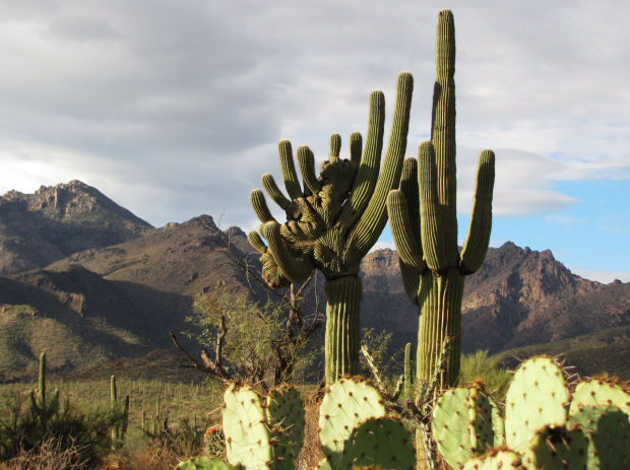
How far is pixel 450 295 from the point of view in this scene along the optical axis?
8742 millimetres

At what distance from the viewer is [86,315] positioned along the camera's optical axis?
55312 millimetres

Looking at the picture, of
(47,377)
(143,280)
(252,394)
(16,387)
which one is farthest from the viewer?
(143,280)

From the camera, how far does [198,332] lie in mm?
55688

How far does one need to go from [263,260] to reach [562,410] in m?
7.71

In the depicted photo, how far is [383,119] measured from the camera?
34.8 feet

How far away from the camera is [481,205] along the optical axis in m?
8.98

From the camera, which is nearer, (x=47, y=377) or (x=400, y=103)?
(x=400, y=103)

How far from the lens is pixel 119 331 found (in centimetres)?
5425

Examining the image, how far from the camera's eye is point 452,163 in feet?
29.9

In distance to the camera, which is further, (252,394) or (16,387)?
(16,387)

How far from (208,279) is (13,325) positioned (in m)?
20.4

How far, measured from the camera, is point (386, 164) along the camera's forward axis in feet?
32.8

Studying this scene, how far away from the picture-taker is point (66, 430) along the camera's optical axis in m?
10.0

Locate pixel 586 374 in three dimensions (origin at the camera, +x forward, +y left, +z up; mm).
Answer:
(33750, -15017, -7691)

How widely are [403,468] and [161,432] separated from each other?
33.0ft

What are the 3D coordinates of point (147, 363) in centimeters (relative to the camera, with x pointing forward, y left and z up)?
(3922, 1073, -829)

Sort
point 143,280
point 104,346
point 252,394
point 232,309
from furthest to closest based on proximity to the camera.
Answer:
point 143,280 → point 104,346 → point 232,309 → point 252,394

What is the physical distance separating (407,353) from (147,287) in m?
54.9

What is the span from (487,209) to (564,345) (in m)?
39.7

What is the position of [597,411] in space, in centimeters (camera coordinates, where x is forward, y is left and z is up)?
(374, -173, -108)

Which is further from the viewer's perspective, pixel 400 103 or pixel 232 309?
pixel 232 309

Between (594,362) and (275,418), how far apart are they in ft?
119
